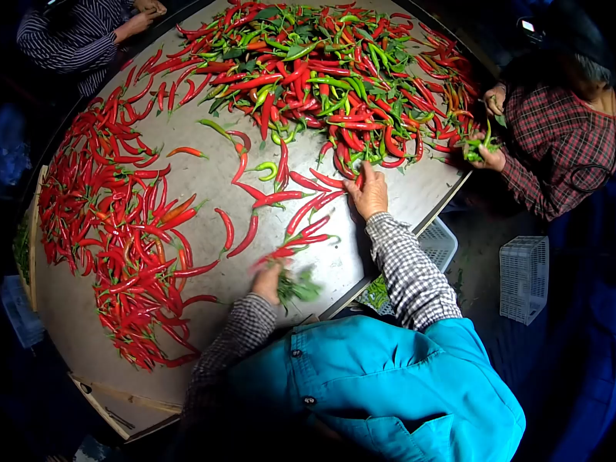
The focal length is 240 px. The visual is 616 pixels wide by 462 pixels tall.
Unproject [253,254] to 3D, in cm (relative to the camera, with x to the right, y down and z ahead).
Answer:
(-13.2, 5.7, 56.4)

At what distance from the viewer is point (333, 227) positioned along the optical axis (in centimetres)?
56.6

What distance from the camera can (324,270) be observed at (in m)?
0.57

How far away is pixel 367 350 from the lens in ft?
0.80

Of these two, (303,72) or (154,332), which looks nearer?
(303,72)

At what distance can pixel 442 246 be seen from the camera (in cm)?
111.4

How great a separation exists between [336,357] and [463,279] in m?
1.50

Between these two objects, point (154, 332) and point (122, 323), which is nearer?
point (122, 323)

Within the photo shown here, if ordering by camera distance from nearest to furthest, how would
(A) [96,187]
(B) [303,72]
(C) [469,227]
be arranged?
(B) [303,72], (A) [96,187], (C) [469,227]

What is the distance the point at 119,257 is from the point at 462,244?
5.997ft

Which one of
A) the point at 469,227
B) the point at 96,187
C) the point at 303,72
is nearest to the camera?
the point at 303,72

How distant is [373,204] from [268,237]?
0.847 ft

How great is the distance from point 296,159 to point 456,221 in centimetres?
140.4

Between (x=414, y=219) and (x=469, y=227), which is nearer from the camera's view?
(x=414, y=219)

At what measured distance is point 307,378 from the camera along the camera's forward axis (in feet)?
0.74

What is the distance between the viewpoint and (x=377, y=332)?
269 mm

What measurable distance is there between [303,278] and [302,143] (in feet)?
1.10

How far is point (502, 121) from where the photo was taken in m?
0.43

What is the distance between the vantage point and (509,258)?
49.55 inches

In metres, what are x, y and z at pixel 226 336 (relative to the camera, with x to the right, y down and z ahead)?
(-0.141, 0.184, 0.367)

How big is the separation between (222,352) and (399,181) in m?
0.56

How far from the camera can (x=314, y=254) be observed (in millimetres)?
564

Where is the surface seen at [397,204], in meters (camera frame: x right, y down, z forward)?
(0.231, -0.069, 0.581)
